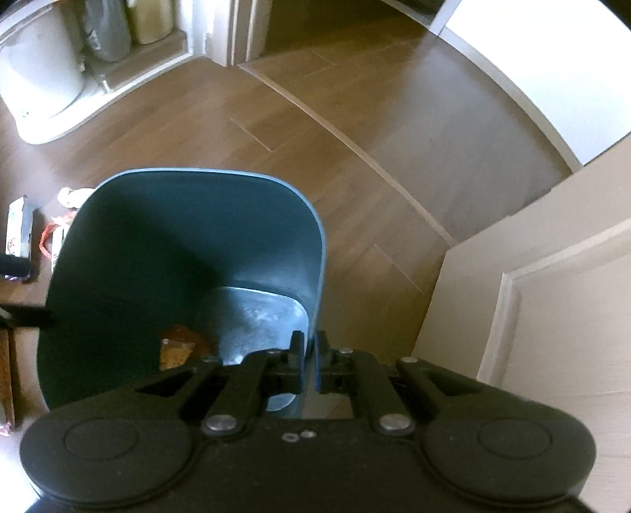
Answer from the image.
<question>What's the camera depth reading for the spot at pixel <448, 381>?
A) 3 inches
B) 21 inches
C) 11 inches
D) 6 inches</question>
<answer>A</answer>
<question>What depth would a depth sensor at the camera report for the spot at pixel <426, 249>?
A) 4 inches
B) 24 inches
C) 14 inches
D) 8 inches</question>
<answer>B</answer>
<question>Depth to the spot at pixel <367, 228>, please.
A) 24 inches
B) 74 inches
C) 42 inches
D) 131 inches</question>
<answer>A</answer>
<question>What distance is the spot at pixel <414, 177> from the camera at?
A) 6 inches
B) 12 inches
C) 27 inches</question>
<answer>C</answer>
